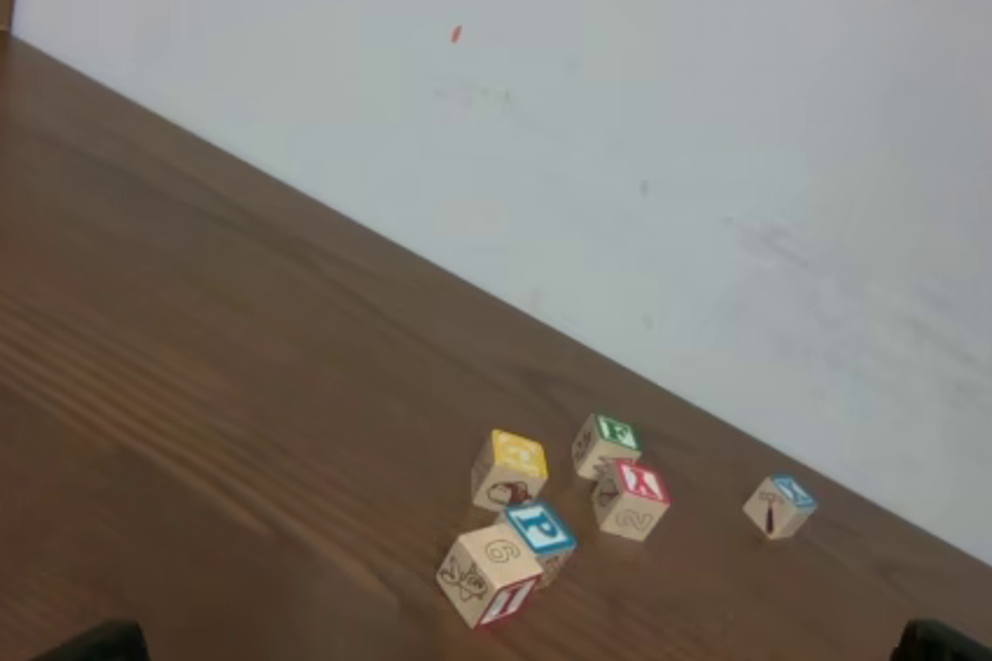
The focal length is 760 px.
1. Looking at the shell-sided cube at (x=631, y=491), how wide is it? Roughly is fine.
Roughly 4cm
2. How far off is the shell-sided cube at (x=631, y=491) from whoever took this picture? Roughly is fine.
Roughly 42cm
